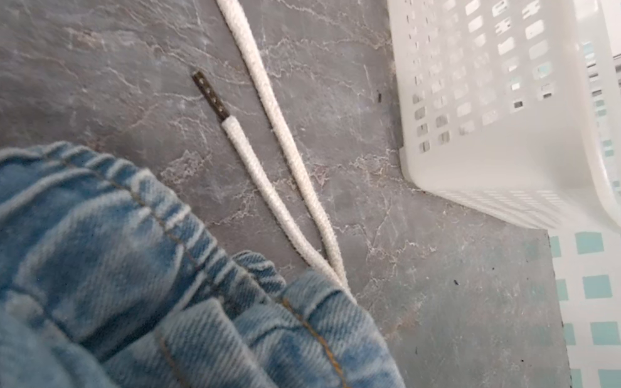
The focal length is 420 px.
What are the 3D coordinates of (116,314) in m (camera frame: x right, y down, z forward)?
(-0.047, 0.027, 0.093)

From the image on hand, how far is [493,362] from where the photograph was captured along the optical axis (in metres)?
0.345

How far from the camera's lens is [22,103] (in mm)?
105

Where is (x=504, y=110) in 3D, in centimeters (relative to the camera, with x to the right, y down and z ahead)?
(10.6, -4.1, 26.3)

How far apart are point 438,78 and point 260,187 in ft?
0.537

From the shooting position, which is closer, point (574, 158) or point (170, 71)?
point (170, 71)

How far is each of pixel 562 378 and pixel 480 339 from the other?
0.223 metres

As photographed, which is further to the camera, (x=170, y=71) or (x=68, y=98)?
(x=170, y=71)

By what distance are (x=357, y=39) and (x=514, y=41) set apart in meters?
0.086

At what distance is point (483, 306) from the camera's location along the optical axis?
0.350 metres

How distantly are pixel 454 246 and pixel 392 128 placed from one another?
102 mm

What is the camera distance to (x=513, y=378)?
372 millimetres

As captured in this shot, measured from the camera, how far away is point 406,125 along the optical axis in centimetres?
28.9

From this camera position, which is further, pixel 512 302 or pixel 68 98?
pixel 512 302

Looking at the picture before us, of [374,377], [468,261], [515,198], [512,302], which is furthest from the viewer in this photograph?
[512,302]

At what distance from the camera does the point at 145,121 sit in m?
0.136

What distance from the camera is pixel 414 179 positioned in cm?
28.3

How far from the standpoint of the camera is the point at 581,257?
579 mm

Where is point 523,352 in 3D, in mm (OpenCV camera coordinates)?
(191, 138, 402)

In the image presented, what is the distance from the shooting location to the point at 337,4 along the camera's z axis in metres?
0.258

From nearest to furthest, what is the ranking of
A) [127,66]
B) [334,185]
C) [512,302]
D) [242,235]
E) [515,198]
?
1. [127,66]
2. [242,235]
3. [334,185]
4. [515,198]
5. [512,302]

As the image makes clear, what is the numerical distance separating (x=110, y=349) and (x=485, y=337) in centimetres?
31.8

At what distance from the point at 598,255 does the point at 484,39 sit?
417 mm
